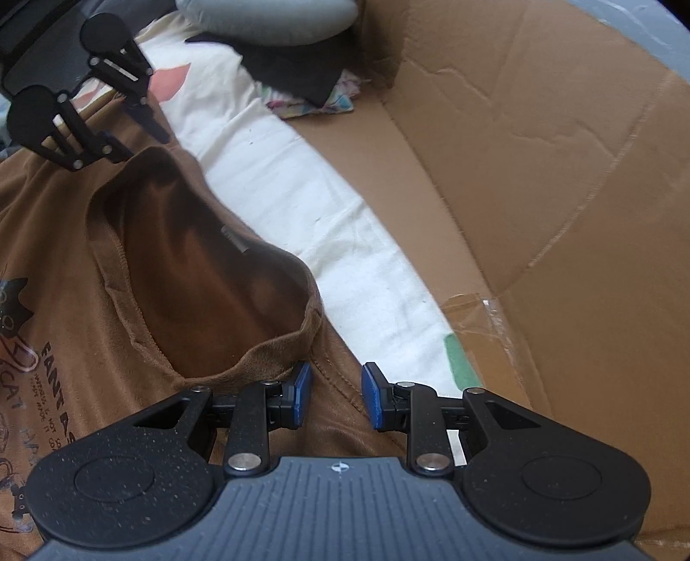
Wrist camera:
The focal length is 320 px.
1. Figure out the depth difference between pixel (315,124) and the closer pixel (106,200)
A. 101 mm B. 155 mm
B
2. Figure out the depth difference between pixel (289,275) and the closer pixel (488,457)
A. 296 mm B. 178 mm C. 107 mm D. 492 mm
C
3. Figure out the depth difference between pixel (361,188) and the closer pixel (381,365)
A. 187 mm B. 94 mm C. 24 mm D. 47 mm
B
